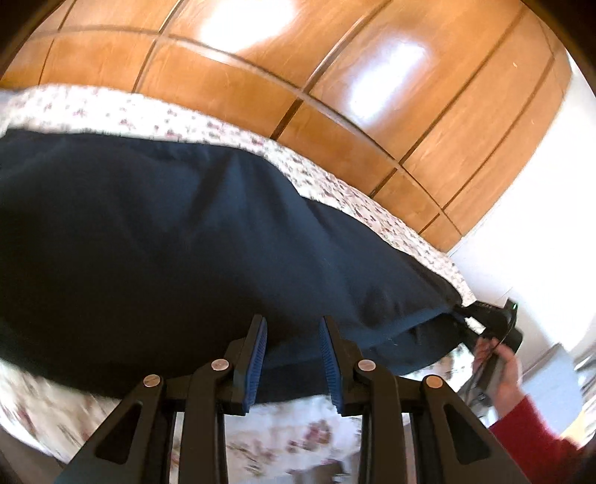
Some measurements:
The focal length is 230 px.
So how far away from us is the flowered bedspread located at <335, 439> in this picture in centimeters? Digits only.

12.7

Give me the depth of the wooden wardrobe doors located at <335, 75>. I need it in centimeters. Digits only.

41.7

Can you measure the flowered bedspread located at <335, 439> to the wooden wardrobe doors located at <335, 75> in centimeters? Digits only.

64.9

